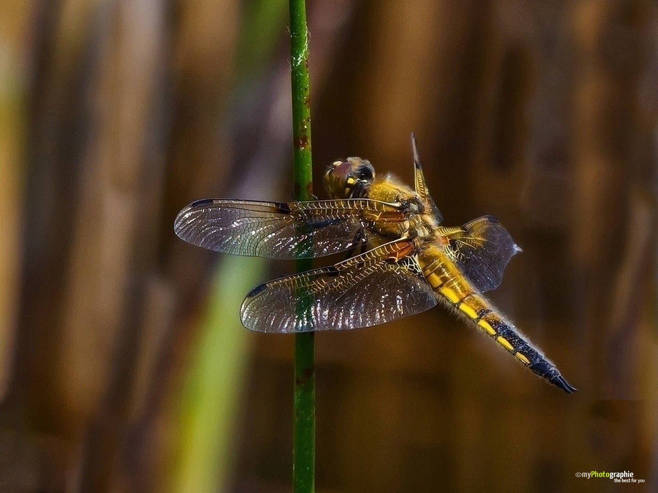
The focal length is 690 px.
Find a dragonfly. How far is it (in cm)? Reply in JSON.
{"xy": [372, 262], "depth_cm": 9.1}
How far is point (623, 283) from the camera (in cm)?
12.4
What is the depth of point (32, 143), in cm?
11.4
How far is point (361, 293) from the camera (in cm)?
8.9
